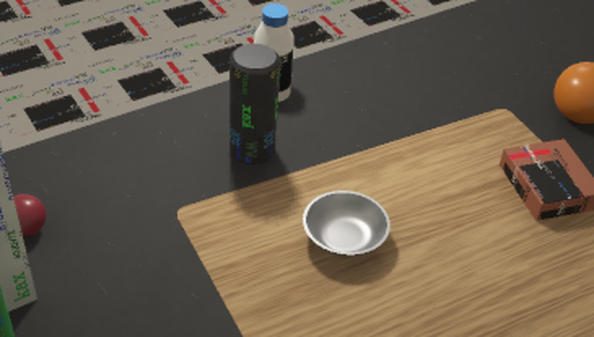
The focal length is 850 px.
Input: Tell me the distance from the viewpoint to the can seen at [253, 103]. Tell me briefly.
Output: Somewhere near 35.4 inches.
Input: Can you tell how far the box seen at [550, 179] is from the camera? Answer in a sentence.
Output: I'd say 36.7 inches.
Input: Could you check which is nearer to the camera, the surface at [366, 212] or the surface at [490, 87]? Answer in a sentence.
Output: The surface at [366, 212] is closer.
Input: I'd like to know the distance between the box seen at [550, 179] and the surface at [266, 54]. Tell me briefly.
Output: Looks like 13.5 inches.
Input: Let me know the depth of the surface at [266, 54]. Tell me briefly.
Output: 35.1 inches.
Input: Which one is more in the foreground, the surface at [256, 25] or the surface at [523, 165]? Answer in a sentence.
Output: I'd say the surface at [523, 165].
